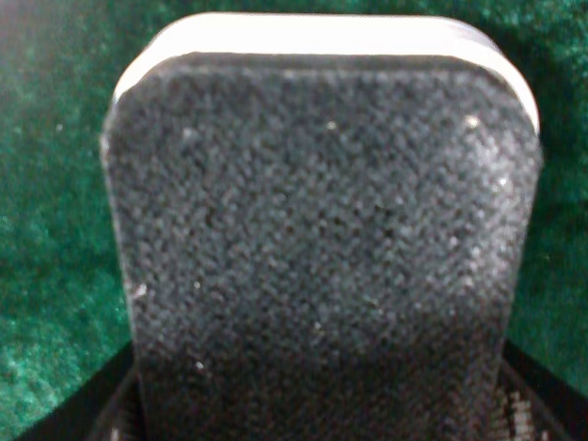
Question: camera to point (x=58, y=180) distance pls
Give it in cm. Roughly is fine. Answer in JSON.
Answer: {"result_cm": 10}

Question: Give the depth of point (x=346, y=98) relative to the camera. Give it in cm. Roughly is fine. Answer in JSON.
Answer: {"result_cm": 7}

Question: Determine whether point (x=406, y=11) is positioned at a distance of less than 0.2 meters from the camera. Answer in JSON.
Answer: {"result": true}

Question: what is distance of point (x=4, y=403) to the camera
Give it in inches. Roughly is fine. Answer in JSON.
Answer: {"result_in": 5}

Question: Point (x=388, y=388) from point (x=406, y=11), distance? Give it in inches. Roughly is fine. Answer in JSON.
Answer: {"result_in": 2}

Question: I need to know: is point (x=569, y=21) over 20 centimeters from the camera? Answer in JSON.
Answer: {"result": false}

